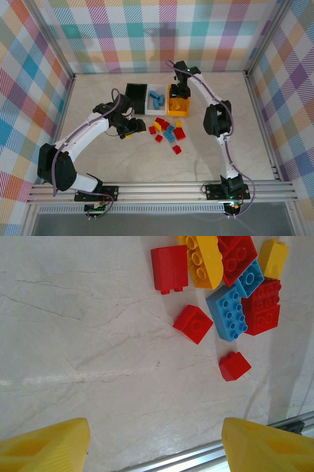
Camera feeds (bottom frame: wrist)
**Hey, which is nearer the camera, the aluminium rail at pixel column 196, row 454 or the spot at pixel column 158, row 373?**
the spot at pixel column 158, row 373

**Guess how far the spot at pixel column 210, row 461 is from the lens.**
378mm

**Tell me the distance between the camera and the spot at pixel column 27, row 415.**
194mm

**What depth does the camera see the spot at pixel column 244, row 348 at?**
297mm

